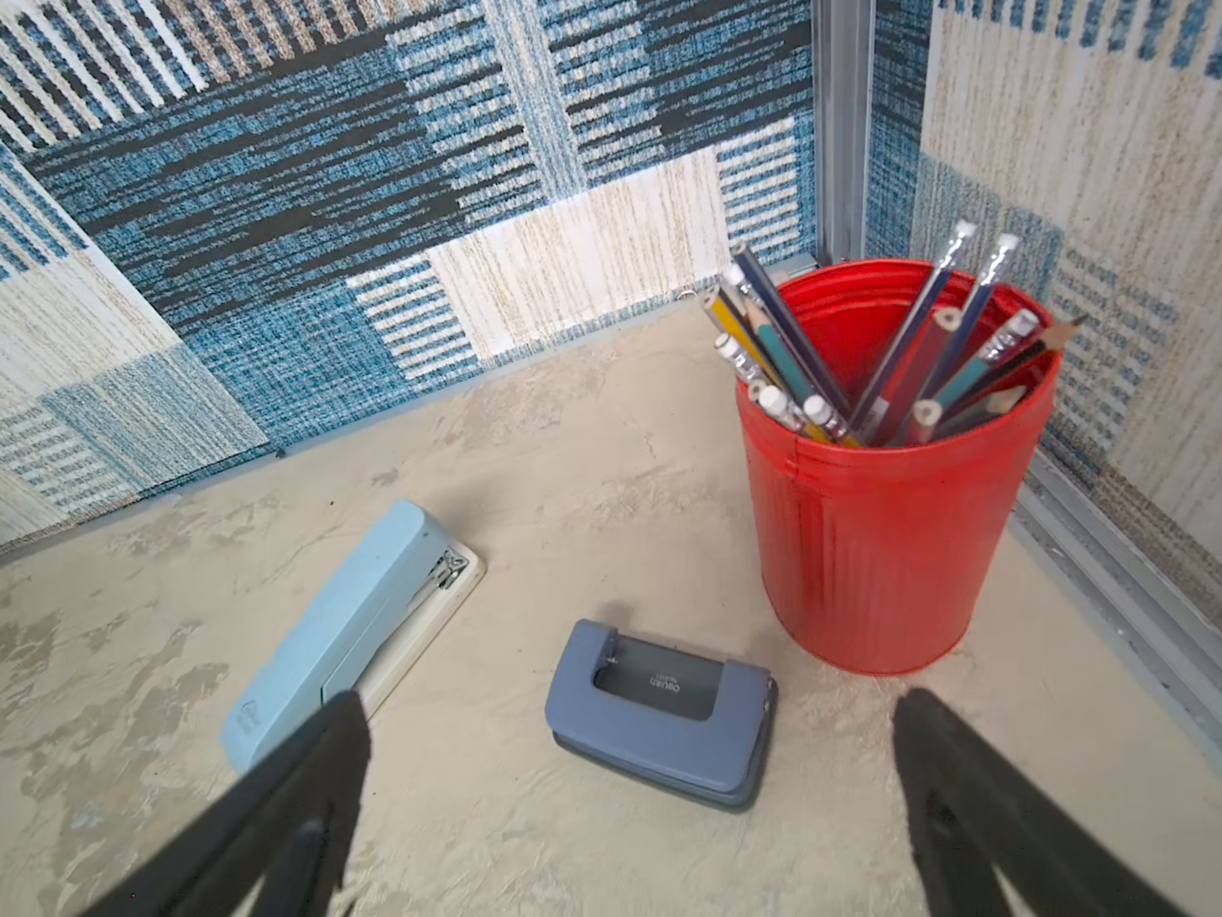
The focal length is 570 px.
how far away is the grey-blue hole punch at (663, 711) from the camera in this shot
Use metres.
0.276 metres
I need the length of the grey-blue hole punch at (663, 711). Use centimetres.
10.9 centimetres
